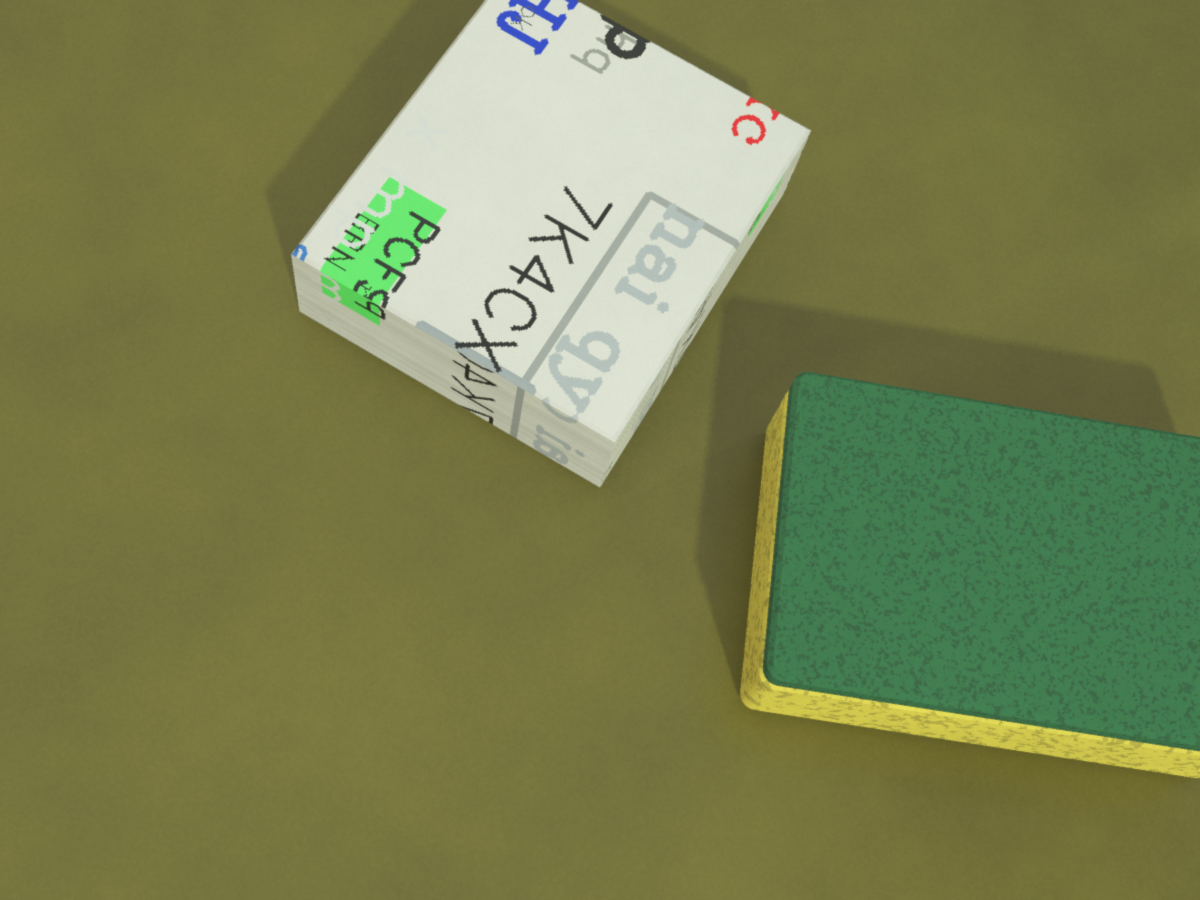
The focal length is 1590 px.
estimated 3D distance, the box @ x=548, y=225 to the point at x=685, y=293: 3.1 cm
depth reading for the box @ x=548, y=225: 32.1 cm
deeper object, the point at x=953, y=471 vs the point at x=449, y=23: the point at x=449, y=23
range to the point at x=70, y=58: 35.3 cm
direct distance the point at x=953, y=471–the point at x=509, y=428: 9.0 cm
the point at x=70, y=58 to the point at x=1151, y=588 dist: 25.5 cm
